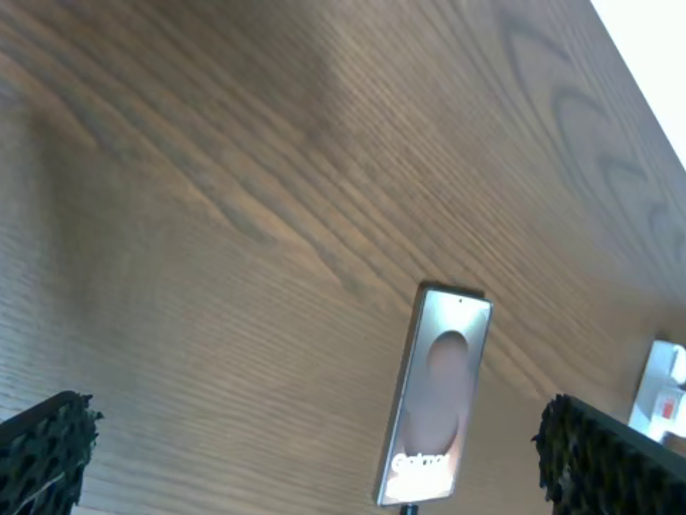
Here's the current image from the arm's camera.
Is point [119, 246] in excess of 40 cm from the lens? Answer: No
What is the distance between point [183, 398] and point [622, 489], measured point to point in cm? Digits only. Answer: 21.9
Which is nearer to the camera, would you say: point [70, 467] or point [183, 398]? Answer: point [70, 467]
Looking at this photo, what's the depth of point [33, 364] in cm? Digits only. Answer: 20.3
